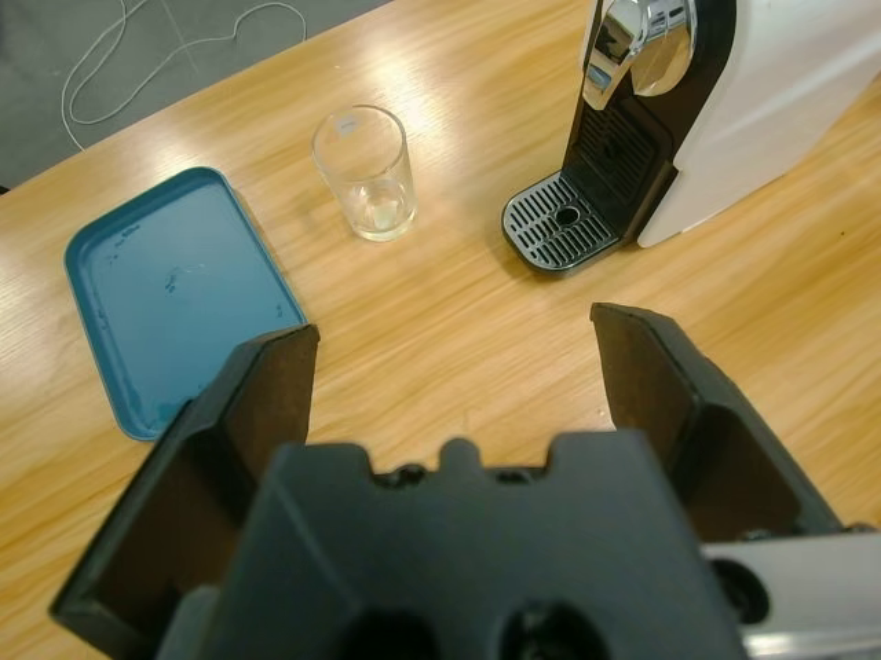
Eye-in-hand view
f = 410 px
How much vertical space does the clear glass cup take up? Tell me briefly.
Its top is 7.7 cm up.
